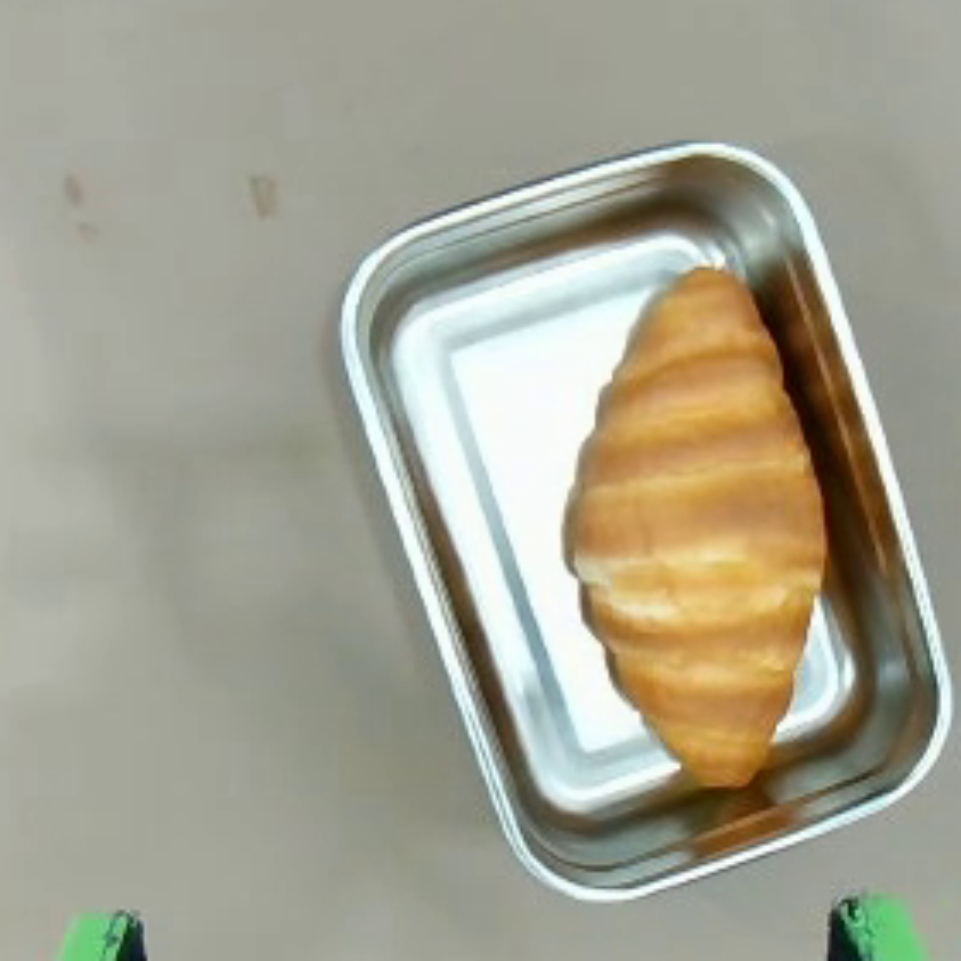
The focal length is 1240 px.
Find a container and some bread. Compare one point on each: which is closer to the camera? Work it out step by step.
Container: pixel (490, 319), depth ~ 35.6 cm
Bread: pixel (695, 535), depth ~ 32.1 cm
Comparison: 32.1 < 35.6
Closer: bread
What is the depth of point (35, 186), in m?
0.349
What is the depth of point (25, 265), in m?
0.352
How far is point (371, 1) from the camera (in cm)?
34.5
